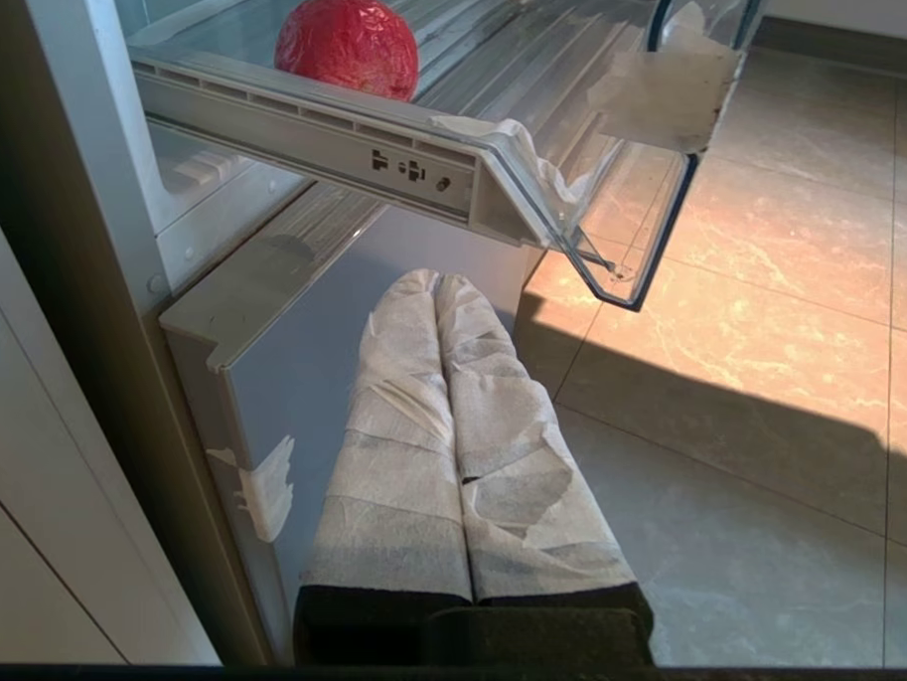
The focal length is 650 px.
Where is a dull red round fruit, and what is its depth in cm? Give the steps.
Location: (348, 41)
Opposite edges: (284, 22), (416, 55)
Span in pixels = sqrt((416 - 284)^2 + (55 - 22)^2) = 136 px
True span ≈ 7.1 cm
Depth = focal length * true span / span in pixels = 650 * 7.1 / 136 = 33.9 cm
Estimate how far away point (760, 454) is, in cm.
126.8
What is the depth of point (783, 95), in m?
2.33
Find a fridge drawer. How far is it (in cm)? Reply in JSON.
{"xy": [471, 147], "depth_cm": 26.1}
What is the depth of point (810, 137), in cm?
213.2
